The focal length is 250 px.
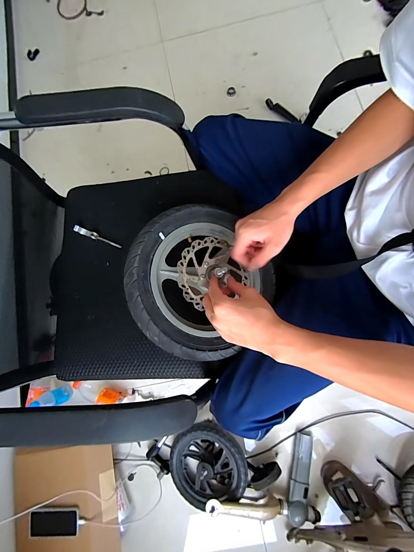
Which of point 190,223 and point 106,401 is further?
point 106,401

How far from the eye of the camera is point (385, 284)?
37.9 cm

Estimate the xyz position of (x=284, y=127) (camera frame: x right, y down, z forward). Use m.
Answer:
(0.157, -0.303, 0.505)

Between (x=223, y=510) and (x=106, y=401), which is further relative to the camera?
(x=106, y=401)

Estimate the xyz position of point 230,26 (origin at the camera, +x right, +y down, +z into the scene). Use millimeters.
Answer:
(112, -1209, 1202)

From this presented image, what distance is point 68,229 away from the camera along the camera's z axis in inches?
24.03

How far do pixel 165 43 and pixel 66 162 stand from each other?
0.785m

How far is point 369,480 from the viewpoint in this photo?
2.666 feet

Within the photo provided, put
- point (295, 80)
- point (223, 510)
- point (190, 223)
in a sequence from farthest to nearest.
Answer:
point (295, 80) → point (223, 510) → point (190, 223)

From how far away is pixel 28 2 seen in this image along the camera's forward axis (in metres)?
1.202

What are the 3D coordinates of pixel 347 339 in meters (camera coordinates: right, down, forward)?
(0.180, 0.082, 0.318)

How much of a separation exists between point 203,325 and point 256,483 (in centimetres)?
66.1

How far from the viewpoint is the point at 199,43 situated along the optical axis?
1204mm

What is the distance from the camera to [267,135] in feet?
1.674

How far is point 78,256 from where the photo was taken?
1.926ft

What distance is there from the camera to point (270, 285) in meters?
0.498

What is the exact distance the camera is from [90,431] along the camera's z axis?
1.005 feet

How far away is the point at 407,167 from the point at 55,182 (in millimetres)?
1293

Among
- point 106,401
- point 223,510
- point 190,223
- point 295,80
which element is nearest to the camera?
point 190,223

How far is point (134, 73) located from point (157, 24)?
0.305m

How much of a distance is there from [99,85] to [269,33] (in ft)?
2.849

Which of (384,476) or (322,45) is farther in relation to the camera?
(322,45)
